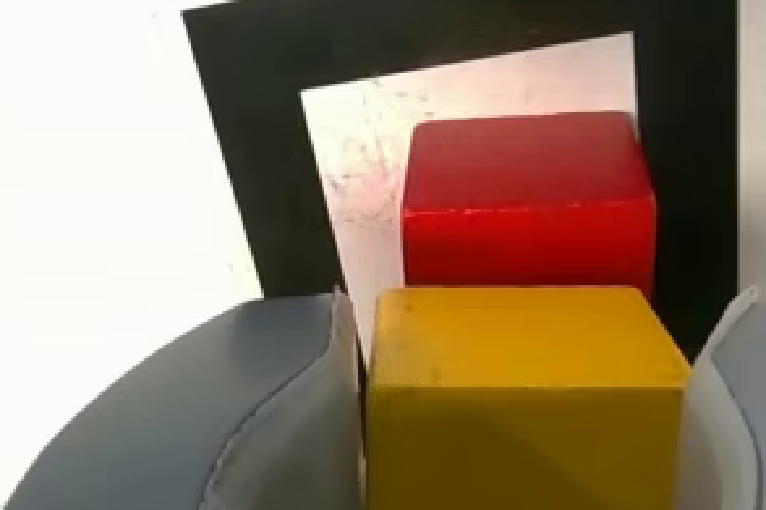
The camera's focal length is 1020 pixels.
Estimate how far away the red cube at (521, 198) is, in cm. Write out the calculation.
Real span ≈ 4.0 cm
Edges: (402, 193), (656, 205)
Apparent span = sqrt((656 - 402)^2 + (205 - 193)^2) = 254 px
Distance = focal length * real span / apparent span = 1020 * 4.0 / 254 = 16.1 cm
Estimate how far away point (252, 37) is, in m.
0.187
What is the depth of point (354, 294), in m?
0.216
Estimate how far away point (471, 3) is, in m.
0.179
